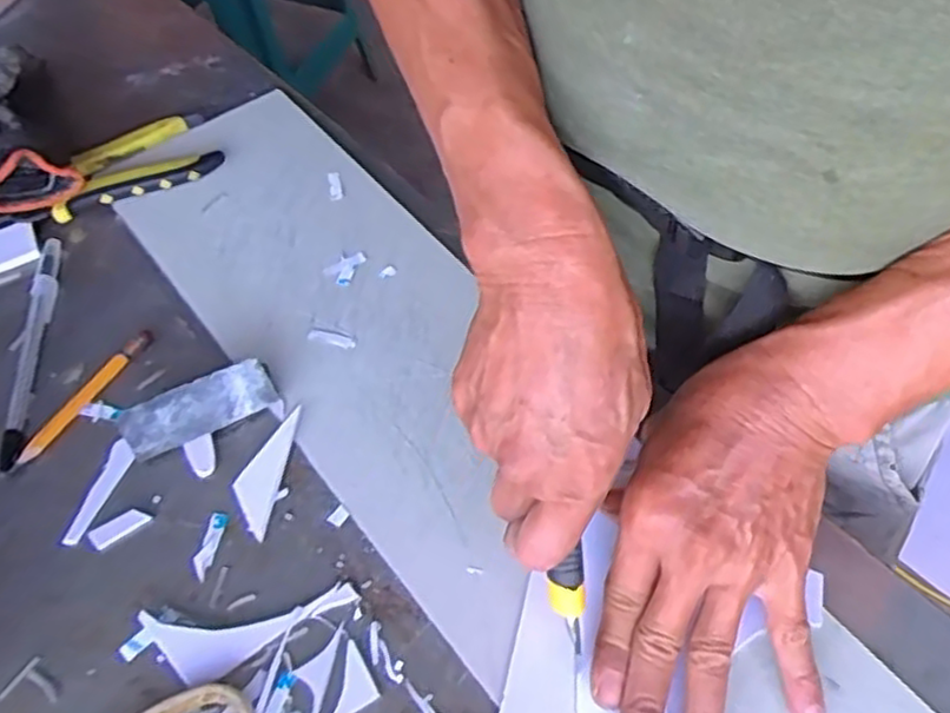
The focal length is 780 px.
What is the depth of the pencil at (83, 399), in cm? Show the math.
Edge pixels: (148, 331), (16, 466)
Actual size across the line of sight ~ 10.1 cm
Size in the image = sqrt((148 - 16)**2 + (466 - 331)**2) = 189 px
Depth = focal length * actual size / size in the image = 780 * 10.1 / 189 = 41.7 cm
